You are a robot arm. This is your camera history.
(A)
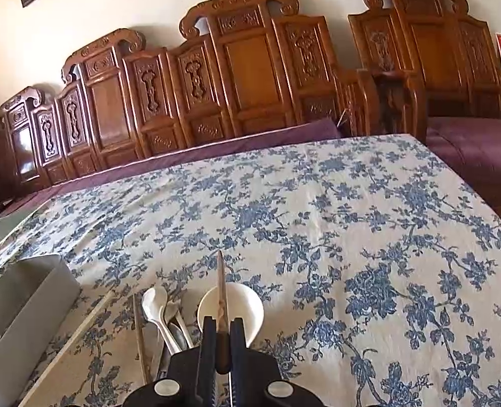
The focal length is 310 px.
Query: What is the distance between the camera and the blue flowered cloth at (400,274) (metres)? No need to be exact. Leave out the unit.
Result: 0.26
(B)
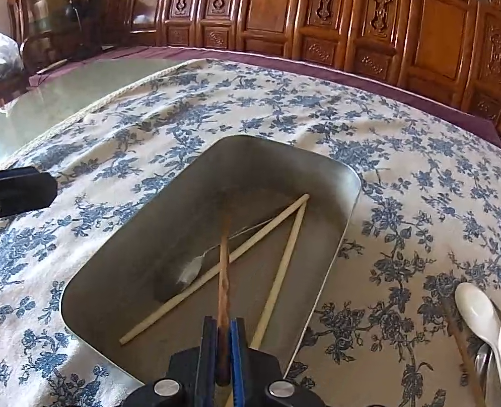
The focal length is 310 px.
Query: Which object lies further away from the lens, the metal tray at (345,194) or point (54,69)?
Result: point (54,69)
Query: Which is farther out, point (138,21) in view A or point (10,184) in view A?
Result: point (10,184) in view A
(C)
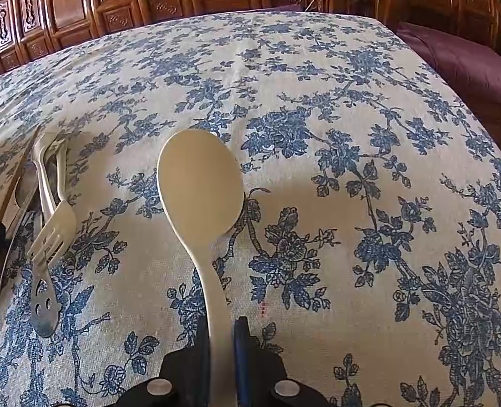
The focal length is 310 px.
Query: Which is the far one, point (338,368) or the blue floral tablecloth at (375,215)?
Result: blue floral tablecloth at (375,215)
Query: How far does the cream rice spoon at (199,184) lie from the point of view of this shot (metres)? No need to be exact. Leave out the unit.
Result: 0.16
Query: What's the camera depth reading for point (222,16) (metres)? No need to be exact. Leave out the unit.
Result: 0.53
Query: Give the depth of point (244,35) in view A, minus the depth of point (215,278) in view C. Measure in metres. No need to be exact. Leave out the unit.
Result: 1.06
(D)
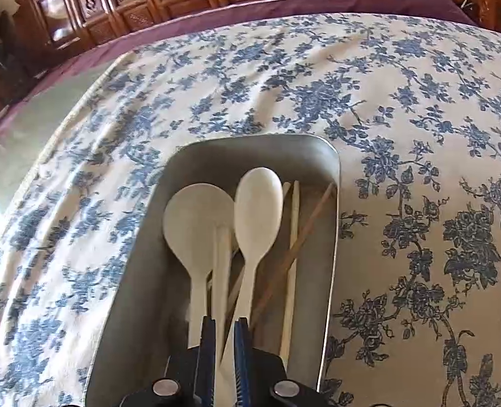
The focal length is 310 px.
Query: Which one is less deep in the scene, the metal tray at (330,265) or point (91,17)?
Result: metal tray at (330,265)
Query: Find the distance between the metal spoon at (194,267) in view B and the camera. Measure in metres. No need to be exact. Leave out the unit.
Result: 0.22
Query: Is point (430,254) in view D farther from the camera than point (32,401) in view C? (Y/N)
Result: Y
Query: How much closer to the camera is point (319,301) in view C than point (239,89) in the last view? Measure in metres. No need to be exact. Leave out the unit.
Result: 0.23
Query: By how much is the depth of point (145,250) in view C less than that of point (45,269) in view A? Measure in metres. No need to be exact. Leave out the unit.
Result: 0.19
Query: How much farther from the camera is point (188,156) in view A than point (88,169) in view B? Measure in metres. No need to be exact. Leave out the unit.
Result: 0.87
